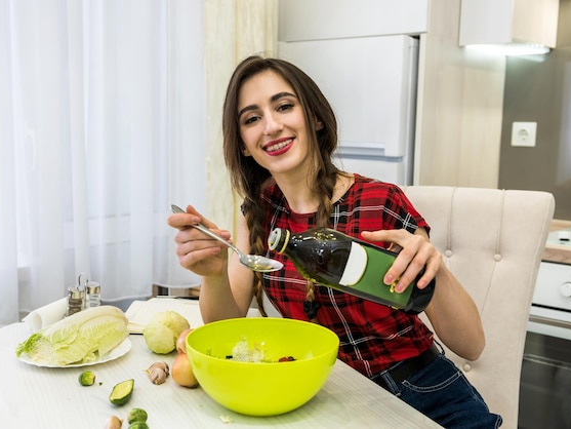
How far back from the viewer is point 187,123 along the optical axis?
8.06 feet

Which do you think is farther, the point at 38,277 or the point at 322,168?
the point at 38,277

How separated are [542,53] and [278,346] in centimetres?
224

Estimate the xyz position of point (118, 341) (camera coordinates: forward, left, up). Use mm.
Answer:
(1271, 316, -240)

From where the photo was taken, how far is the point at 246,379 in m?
0.97

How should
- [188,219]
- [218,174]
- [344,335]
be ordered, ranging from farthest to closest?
1. [218,174]
2. [344,335]
3. [188,219]

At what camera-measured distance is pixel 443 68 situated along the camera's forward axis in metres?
2.62

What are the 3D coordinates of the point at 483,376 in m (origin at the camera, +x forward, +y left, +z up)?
(1.57, -0.46, -0.37)

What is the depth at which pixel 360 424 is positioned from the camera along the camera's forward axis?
1003mm

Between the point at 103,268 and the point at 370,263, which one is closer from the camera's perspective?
the point at 370,263

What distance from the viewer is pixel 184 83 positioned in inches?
95.9

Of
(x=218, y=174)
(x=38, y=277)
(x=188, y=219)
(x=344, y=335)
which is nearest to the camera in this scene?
(x=188, y=219)

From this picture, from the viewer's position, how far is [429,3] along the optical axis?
2.44 m

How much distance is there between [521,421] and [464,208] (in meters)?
1.18

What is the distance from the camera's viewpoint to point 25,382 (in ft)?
3.70

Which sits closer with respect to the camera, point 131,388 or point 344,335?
point 131,388

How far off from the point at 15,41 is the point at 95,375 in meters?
1.17

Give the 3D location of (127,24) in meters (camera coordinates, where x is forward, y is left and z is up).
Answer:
(2.23, 0.52, 0.63)

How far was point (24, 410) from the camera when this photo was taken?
3.37 feet

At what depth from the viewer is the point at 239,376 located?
0.97 meters

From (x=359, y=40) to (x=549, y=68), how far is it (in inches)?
36.1

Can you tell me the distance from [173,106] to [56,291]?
783mm

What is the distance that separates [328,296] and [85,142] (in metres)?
1.10
